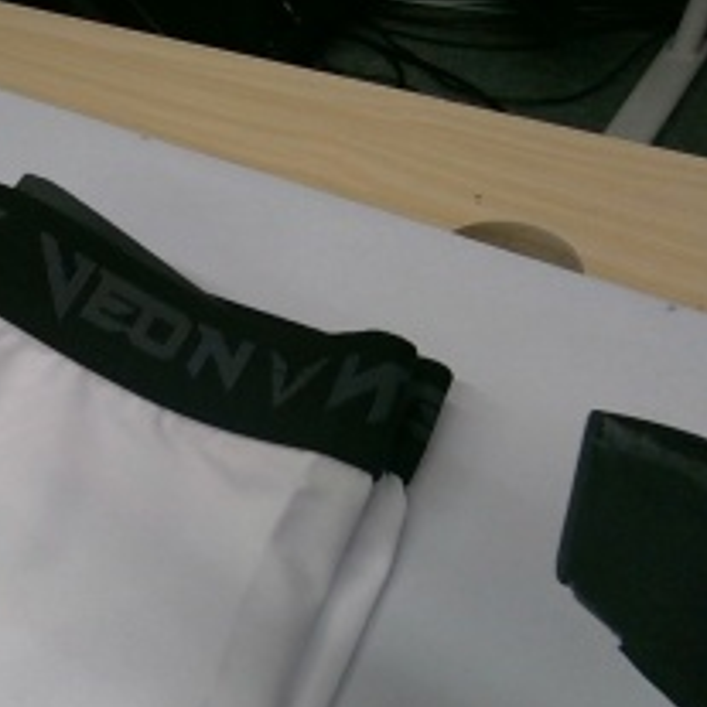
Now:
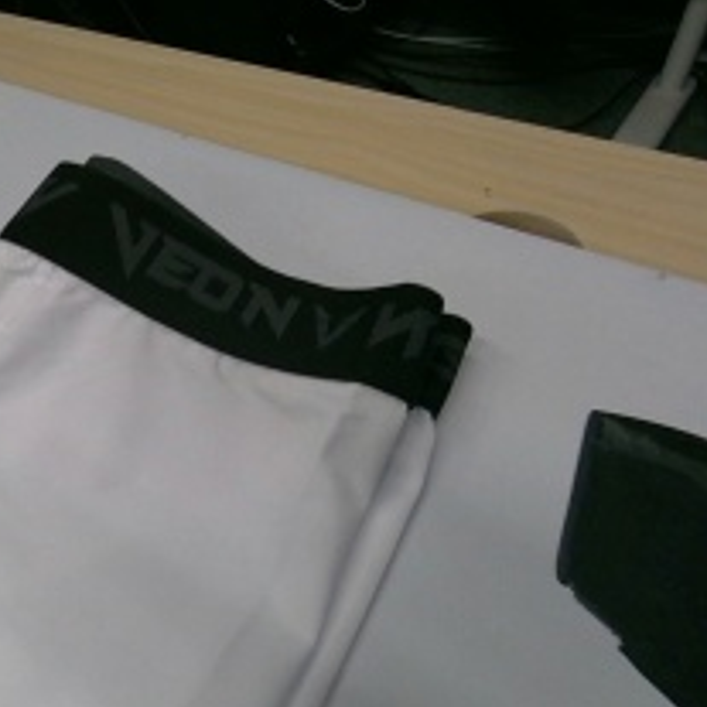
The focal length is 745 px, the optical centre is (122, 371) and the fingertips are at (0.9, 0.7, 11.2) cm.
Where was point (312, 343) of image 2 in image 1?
[266, 399]
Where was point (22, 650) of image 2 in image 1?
out of view
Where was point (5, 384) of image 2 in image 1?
out of view
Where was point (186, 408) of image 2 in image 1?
[123, 473]
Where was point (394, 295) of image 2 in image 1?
[360, 344]
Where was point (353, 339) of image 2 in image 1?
[312, 397]
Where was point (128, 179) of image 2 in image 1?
[61, 203]
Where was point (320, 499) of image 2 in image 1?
[270, 589]
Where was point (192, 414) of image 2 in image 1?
[132, 478]
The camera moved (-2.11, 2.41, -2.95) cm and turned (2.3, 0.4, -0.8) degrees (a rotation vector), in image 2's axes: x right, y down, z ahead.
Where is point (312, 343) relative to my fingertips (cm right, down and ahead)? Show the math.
Same point in image 1: (266, 399)
Lens distortion: small
Without the rotation = (266, 399) rotated by (-2.3, -0.4, 0.8) degrees = (260, 431)
Shift in y = 431 - 343 = 88 px
Pixels from centre = 431 - 371 = 60 px
Depth = (focal length * move down - pixels from centre * move ahead) / shift = (745 * 2.41 - 60 * (-2.95)) / 88 = (1795.45 - (-177)) / 88 = 1972.45 / 88 = 22.4 cm
Right of the camera = (x - centre x) * depth / focal length = (312 - 122) * 22.4 / 745 = 5.7 cm
Down from the camera = (y - centre y) * depth / focal length = (343 - 371) * 22.4 / 745 = -0.8 cm
From the fingertips = (right, down, depth) - fingertips = (5.7, -0.8, 22.4) - (0.9, 0.7, 11.2) = (4.8, -1.5, 11.2) cm
If I closed now, would that point be between the fingertips? no
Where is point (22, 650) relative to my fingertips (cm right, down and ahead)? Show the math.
Same point in image 1: out of view, so can't triangulate
Depth: about 20.0 cm
Right of the camera = (x - centre x) * depth / focal length = (22 - 122) * 20.0 / 745 = -2.7 cm
Down from the camera = (y - centre y) * depth / focal length = (650 - 371) * 20.0 / 745 = 7.5 cm
From the fingertips = (right, down, depth) - fingertips = (-2.7, 7.5, 20.0) - (0.9, 0.7, 11.2) = (-3.6, 6.8, 8.8) cm
If I closed now, would that point be between the fingertips? no
